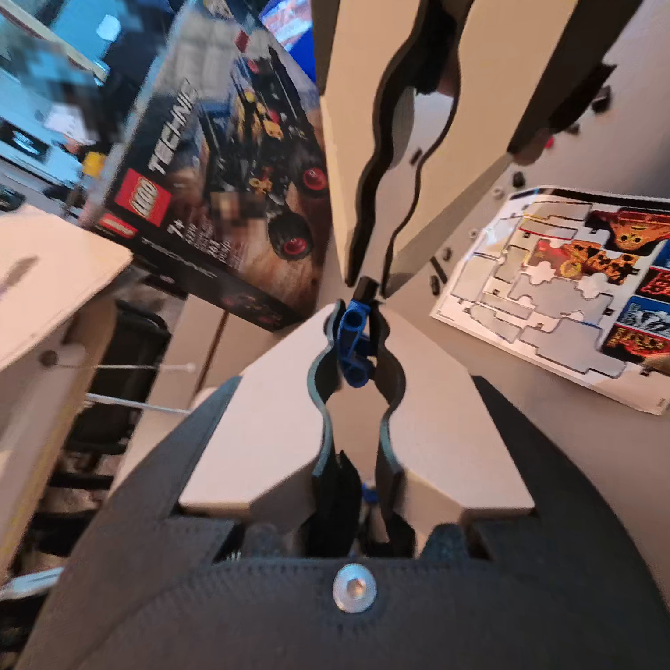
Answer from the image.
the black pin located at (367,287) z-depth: 12 cm.
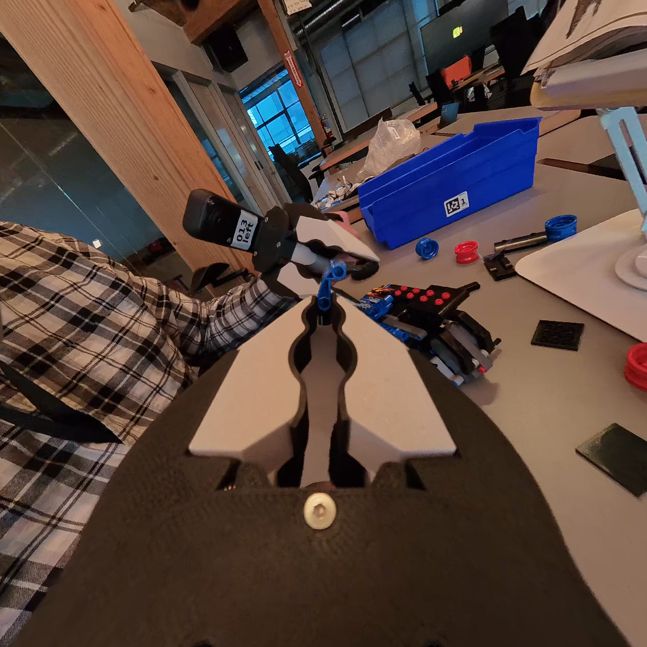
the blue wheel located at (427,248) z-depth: 45 cm.
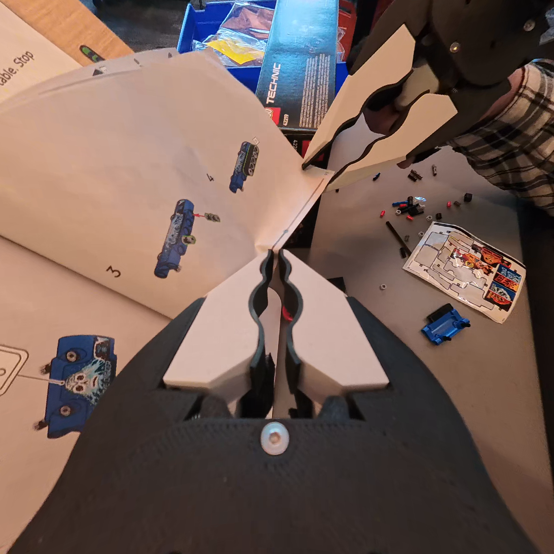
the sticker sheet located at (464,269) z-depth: 34 cm.
